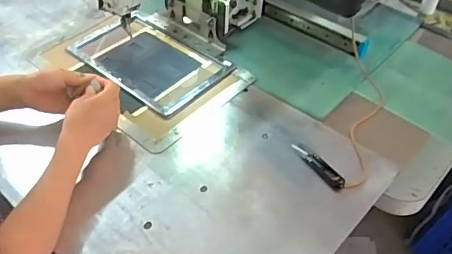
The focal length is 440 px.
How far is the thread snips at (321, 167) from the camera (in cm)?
67.4
